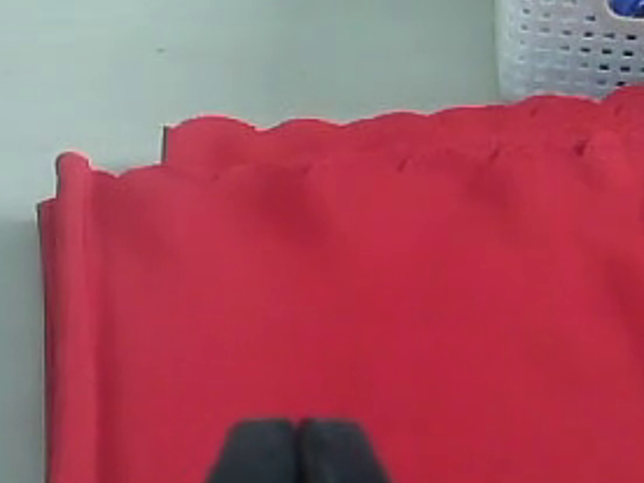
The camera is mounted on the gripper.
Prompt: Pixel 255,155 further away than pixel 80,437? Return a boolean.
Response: true

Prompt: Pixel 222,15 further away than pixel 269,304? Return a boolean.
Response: true

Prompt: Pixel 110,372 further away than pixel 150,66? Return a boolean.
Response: false

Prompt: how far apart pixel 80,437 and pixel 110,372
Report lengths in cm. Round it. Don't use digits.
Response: three centimetres

